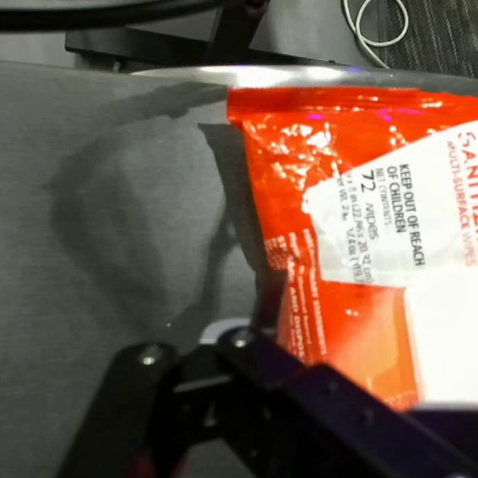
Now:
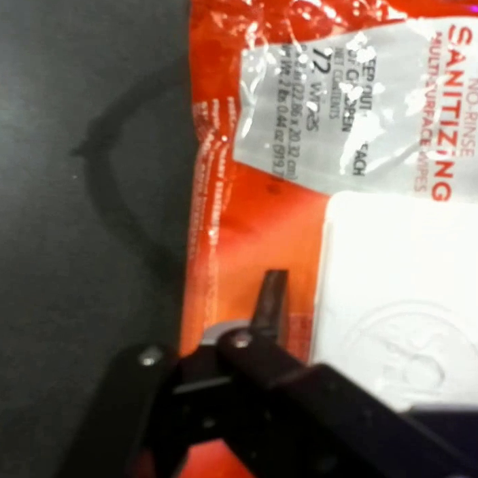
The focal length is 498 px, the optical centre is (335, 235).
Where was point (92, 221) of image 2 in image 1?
hidden
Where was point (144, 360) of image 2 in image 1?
on the gripper
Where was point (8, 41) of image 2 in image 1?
[86, 224]
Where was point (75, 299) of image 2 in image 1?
hidden
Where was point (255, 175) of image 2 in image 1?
[343, 287]
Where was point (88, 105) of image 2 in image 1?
[165, 260]
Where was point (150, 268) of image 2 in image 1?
hidden
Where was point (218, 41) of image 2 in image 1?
[282, 185]
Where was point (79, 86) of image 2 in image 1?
[154, 246]
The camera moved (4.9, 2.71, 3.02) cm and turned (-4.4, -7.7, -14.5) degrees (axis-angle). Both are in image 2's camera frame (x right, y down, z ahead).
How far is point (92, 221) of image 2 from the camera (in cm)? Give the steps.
Match in image 1: hidden, so can't triangulate
Estimated depth ≈ 18.1 cm
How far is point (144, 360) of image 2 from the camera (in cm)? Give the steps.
Match in image 1: it moves with the camera, so can't triangulate
Estimated depth ≈ 10.2 cm
